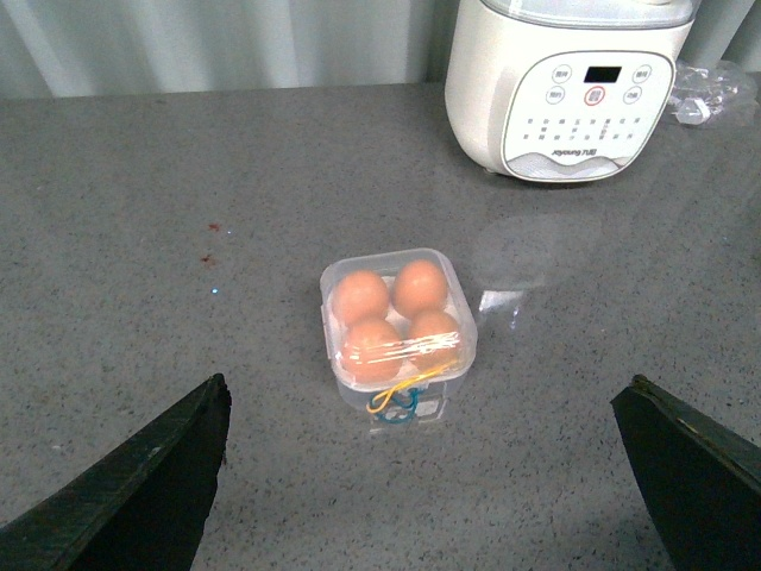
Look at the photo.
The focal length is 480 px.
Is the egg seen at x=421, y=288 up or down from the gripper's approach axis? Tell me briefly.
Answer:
Go down.
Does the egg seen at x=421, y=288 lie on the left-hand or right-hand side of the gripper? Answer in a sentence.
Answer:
The lateral correction needed for the egg seen at x=421, y=288 is to the right.
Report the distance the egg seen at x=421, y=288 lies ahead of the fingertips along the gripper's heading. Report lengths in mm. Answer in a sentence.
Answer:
The axial distance from the jaws to the egg seen at x=421, y=288 is 219 millimeters.
